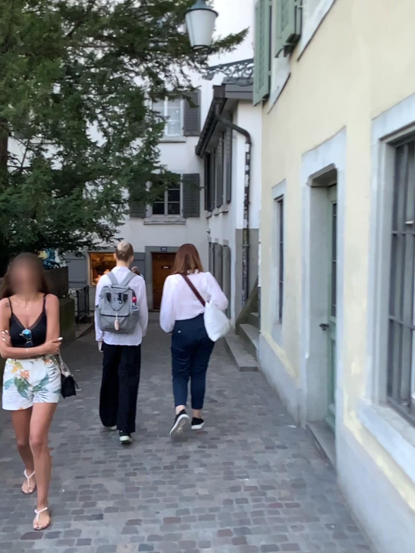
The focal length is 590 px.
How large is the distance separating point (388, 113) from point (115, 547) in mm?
2583

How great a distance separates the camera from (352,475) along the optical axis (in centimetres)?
342

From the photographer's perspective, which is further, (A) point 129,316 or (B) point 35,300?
(A) point 129,316

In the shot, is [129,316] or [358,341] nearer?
[358,341]

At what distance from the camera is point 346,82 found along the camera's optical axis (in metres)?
3.53

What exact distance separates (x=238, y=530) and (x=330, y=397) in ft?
6.55

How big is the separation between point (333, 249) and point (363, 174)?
166 centimetres

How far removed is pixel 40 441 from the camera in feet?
11.5

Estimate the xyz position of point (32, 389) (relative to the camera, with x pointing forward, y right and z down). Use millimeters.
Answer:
(3505, -1053, 677)

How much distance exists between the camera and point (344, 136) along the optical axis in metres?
3.57

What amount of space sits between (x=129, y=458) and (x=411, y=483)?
2512 mm

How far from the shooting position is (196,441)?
4.85 metres

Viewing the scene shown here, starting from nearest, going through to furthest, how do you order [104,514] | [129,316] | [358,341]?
[358,341]
[104,514]
[129,316]

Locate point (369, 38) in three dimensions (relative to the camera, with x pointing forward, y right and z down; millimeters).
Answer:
(3093, 833, -1227)

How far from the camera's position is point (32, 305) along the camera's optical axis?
3521 mm

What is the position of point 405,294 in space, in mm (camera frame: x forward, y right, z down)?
(3073, 1024, 94)

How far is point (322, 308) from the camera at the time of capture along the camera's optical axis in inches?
195

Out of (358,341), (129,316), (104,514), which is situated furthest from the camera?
(129,316)

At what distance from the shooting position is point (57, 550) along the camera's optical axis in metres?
3.06

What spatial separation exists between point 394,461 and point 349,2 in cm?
255

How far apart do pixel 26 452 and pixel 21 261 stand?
1165 mm

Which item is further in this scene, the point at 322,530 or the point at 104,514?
the point at 104,514

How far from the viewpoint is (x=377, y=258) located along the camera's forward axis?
3128 mm
